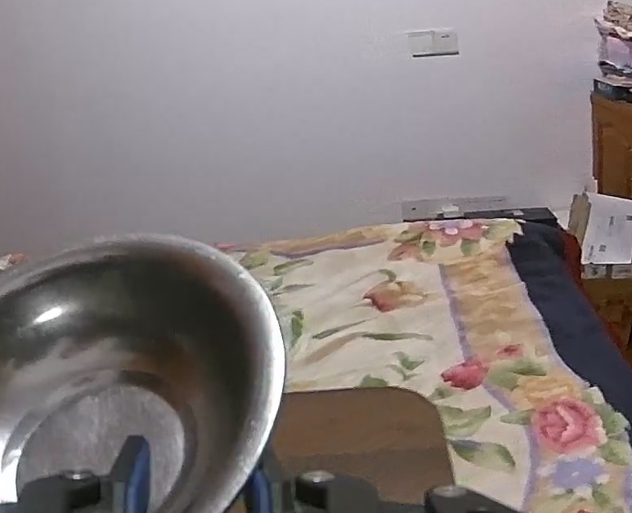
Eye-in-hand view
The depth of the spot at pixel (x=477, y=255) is 1.34 m.
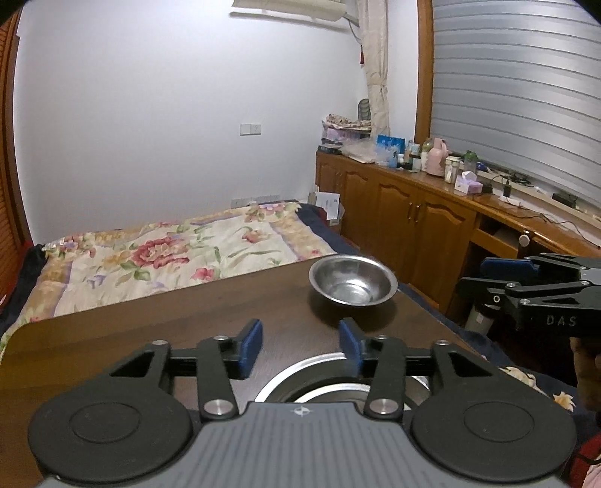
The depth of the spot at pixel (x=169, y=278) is 0.93 m.
